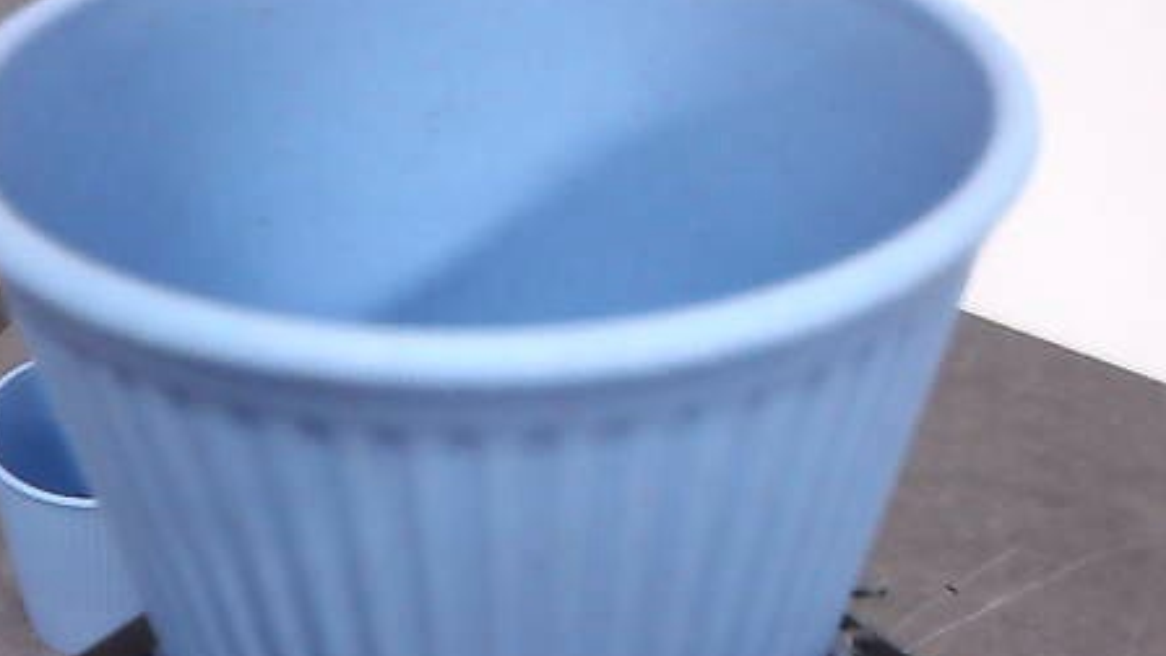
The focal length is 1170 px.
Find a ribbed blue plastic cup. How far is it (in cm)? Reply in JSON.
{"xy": [485, 272], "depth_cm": 12.7}
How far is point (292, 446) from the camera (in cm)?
6.3
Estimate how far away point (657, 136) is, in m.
0.116
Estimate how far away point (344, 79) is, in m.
0.114
